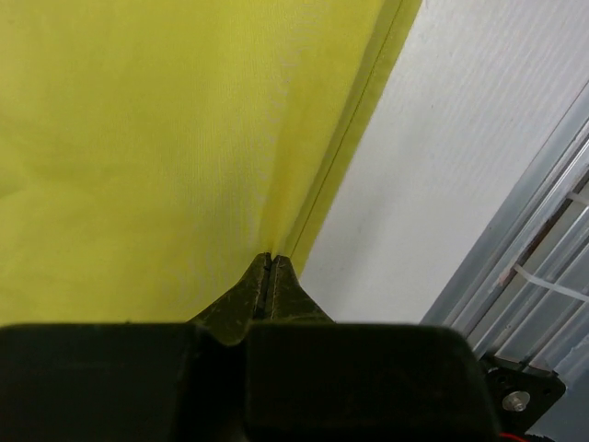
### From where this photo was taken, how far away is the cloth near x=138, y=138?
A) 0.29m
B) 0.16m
B

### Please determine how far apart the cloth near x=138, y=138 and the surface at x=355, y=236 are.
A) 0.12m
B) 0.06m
A

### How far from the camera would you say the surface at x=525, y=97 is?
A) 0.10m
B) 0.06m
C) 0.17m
C

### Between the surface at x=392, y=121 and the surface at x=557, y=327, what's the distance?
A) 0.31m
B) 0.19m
B

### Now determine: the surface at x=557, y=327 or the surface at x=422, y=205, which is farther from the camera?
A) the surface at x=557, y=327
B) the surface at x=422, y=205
A

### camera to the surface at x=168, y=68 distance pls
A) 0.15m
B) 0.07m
A

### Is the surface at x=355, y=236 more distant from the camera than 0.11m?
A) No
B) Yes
B

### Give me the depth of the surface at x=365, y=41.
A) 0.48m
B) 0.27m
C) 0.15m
C

